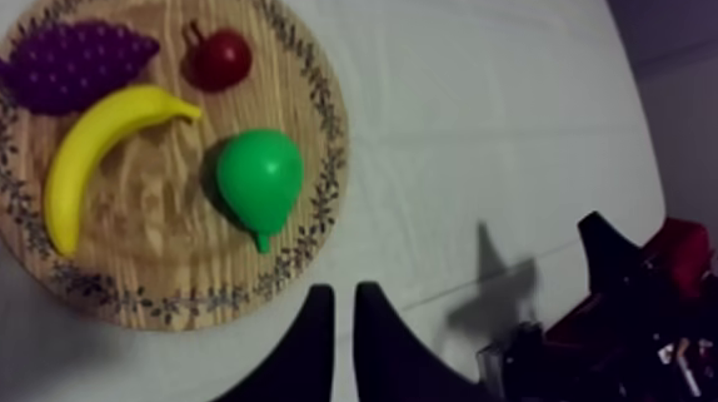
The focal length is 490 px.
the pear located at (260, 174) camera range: 35.5 cm
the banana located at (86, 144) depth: 29.8 cm
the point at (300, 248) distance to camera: 41.4 cm
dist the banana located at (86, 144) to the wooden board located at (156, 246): 9.9 cm
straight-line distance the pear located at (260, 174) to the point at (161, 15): 17.6 cm
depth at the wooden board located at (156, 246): 35.4 cm
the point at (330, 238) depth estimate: 45.1 cm
